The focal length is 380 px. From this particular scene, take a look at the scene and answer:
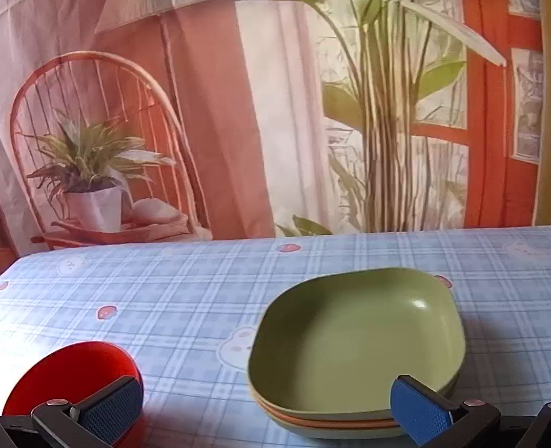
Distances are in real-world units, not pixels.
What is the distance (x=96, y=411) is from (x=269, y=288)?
0.311 m

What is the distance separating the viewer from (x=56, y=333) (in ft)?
1.232

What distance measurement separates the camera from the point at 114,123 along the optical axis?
22.51 inches

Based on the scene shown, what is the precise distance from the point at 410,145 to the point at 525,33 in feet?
0.757

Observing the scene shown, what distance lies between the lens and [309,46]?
1.515ft

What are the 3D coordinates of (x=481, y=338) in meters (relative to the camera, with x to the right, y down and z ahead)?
(0.177, 0.091, 0.283)

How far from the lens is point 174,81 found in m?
0.519

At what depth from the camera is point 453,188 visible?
1.588ft

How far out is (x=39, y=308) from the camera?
42.8 cm

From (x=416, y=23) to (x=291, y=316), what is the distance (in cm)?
37.6

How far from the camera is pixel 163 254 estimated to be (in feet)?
1.659

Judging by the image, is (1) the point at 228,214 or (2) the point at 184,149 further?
(1) the point at 228,214

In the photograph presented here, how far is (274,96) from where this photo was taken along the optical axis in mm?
506

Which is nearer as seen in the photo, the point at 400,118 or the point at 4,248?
the point at 400,118

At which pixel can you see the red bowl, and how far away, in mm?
(72, 374), 261 mm

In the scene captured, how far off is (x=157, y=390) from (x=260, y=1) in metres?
0.463

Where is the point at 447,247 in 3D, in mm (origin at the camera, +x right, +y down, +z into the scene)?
(200, 22, 416)

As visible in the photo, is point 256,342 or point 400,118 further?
point 400,118
